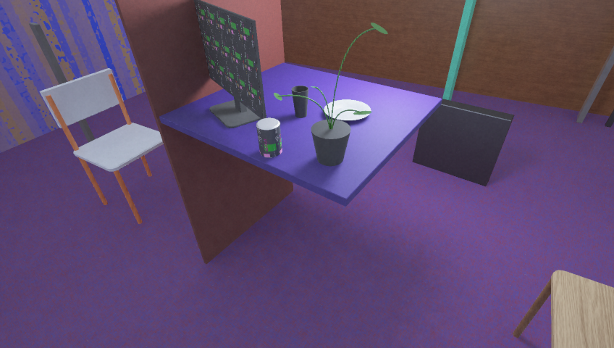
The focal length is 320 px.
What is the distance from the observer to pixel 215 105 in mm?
1364

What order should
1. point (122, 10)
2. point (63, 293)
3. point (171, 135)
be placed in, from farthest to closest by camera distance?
1. point (63, 293)
2. point (171, 135)
3. point (122, 10)

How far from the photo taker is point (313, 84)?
1545 millimetres

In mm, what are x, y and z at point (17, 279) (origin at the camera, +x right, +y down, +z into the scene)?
(-1631, 593, 1827)

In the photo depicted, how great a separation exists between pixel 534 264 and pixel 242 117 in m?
1.77

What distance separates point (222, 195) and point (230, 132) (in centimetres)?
67.1

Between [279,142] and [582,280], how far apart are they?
1.23 m

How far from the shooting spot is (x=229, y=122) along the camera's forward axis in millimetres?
1236

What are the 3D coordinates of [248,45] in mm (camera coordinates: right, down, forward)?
(-179, -394, 995)

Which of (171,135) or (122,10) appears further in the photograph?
(171,135)

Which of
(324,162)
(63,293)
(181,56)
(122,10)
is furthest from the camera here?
(63,293)

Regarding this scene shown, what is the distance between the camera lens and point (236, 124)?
4.019 ft

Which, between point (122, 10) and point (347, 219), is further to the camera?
point (347, 219)

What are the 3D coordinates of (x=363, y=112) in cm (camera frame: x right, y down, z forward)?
(15.0, -16.1, 85.7)

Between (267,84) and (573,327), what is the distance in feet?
4.92

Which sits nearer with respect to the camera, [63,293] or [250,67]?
[250,67]

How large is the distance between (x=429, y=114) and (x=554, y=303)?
0.80 meters

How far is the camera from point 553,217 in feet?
6.88

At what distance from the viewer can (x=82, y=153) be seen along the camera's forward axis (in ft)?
6.59

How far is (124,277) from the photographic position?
181.9cm

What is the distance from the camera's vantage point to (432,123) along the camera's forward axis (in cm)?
235.9

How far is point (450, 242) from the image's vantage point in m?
1.95

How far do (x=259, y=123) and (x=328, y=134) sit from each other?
0.733 ft
